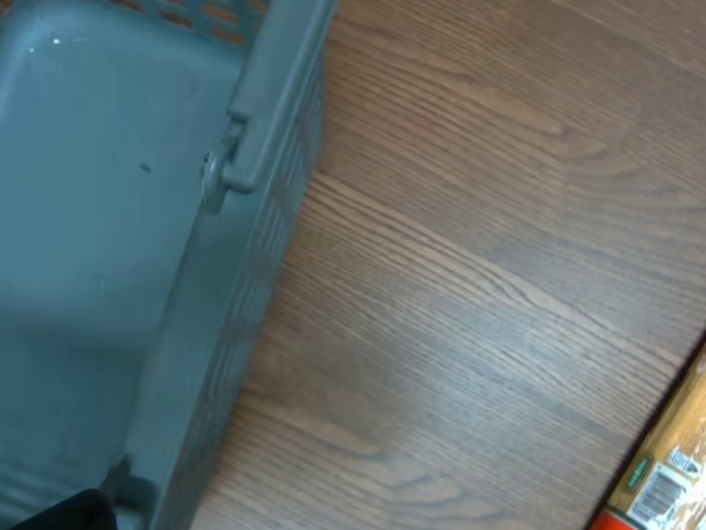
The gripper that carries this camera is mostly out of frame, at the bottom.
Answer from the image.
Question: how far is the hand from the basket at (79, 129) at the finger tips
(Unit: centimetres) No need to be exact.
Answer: 43

